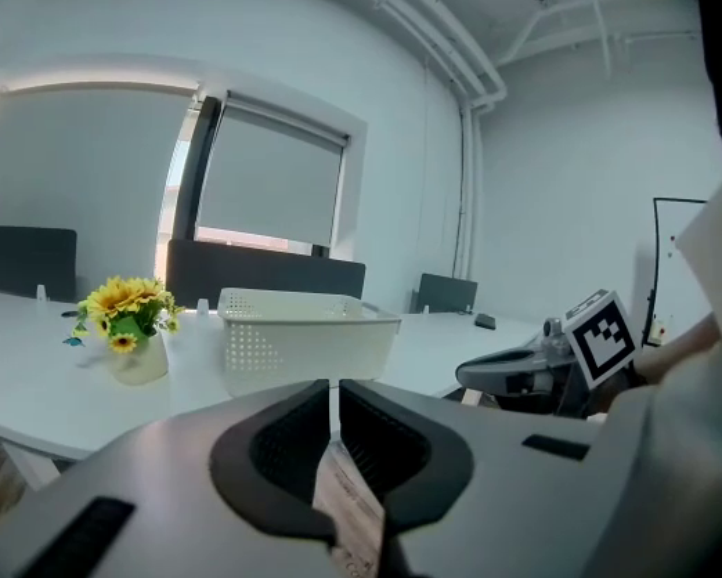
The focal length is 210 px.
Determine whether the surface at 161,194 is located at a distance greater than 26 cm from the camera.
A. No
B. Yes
B.
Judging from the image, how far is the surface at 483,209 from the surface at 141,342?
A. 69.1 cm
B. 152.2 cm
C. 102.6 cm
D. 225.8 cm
D.
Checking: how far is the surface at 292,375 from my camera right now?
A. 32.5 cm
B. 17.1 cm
A.
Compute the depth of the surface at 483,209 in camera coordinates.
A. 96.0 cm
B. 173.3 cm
B.
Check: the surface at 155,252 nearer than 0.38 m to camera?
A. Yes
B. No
B.
